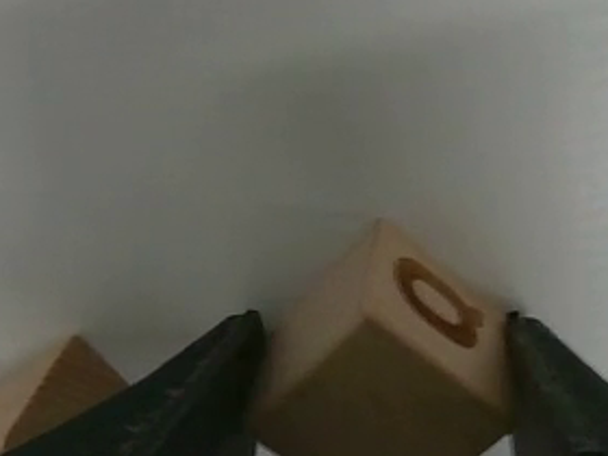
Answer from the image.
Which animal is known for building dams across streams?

Beavers are known for building dams across streams.

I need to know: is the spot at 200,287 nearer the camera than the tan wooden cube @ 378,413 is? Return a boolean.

false

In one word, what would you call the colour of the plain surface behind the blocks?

Grey

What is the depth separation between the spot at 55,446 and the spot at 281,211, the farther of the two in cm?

About 5.1 centimetres further away.

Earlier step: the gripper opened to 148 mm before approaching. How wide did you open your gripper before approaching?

I opened the gripper to 148 mm.

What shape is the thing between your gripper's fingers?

A cube

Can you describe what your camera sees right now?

A light wooden block with a dark brown letter-like mark on one face sits between two dark gripper fingers. Part of another wooden block shows at the lower left. The background is a plain, pale grey surface, and the picture is dim and a little blurry.

